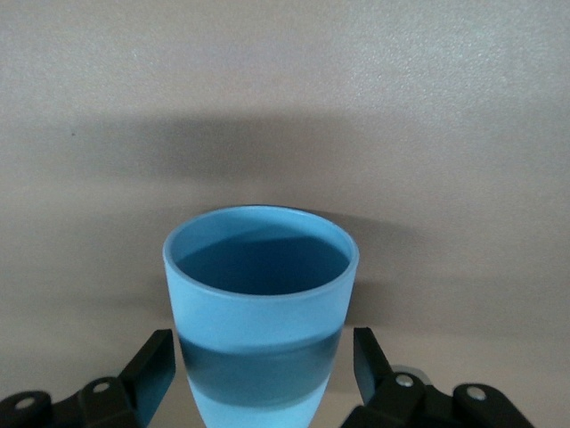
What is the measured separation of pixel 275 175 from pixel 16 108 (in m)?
0.136

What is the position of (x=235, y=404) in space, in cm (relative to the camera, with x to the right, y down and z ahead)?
(-1.9, 7.1, 12.8)

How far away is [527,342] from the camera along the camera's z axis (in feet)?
0.591

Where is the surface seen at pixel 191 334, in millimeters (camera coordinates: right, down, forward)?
(-34, 43, 123)

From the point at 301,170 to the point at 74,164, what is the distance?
0.119 metres

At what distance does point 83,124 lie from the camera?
172 mm

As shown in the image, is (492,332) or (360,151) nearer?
(360,151)

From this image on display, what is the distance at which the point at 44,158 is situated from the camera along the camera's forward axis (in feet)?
0.591

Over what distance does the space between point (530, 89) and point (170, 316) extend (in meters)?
0.212

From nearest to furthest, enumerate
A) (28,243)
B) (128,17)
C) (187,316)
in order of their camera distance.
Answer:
(187,316)
(128,17)
(28,243)

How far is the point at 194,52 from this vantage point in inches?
6.07

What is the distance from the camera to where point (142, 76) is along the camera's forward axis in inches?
6.31

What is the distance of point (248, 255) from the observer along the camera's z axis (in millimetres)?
173

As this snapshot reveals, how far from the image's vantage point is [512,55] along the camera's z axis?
0.458ft

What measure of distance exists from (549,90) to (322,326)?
0.134 m

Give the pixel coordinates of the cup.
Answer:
(261, 294)

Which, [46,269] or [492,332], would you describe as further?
[46,269]

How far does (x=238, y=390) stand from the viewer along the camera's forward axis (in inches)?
4.90
